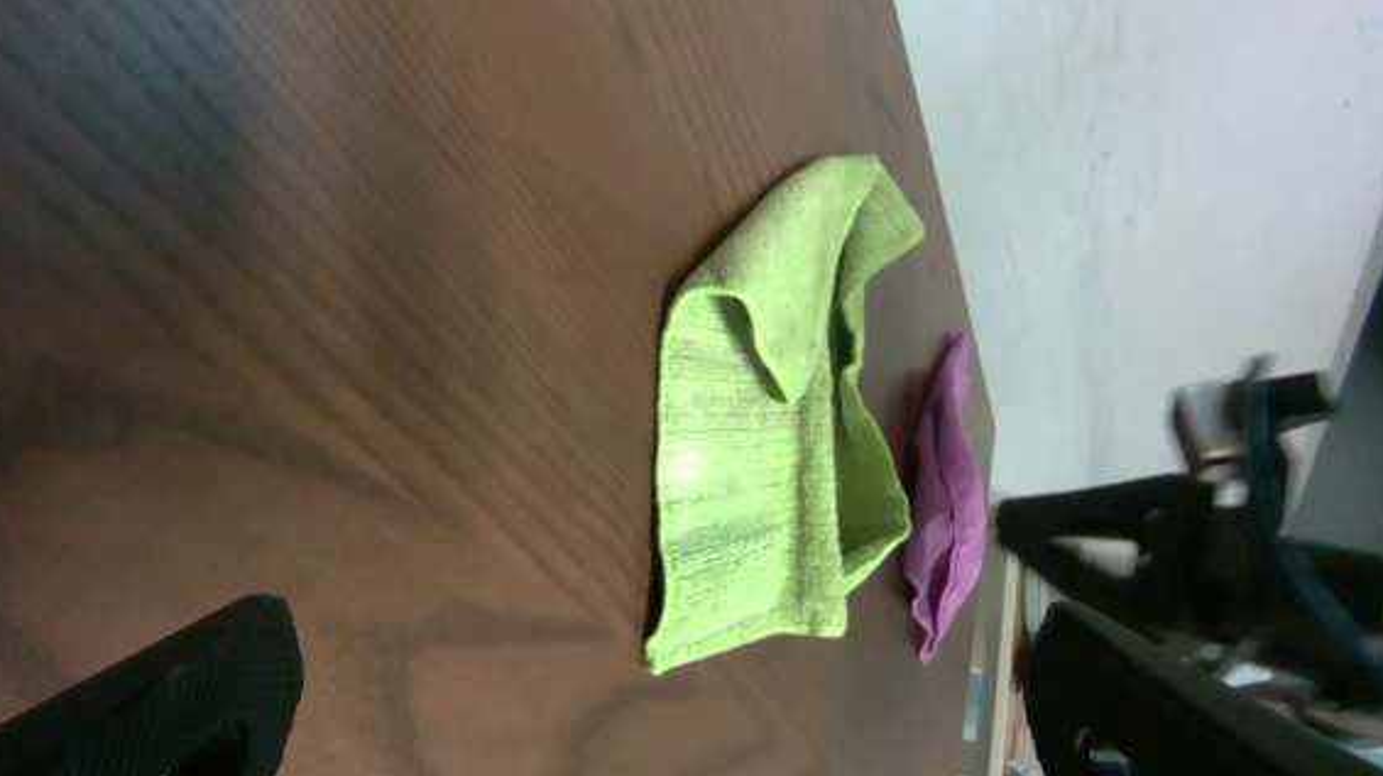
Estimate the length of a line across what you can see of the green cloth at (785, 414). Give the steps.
Actual size ≈ 22.6 cm
Edge pixels: (776, 633), (796, 175)
Size in pixels = sqrt((796 - 776)^2 + (633 - 175)^2) = 458 px
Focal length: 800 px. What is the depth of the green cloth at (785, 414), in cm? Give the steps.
Depth = focal length * actual size / size in pixels = 800 * 22.6 / 458 = 39.5 cm
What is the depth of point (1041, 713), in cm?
9.2
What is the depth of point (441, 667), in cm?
22.0
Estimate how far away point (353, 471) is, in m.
0.19
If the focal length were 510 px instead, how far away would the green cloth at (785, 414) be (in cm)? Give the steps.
Depth = focal length * actual size / size in pixels = 510 * 22.6 / 458 = 25.2 cm
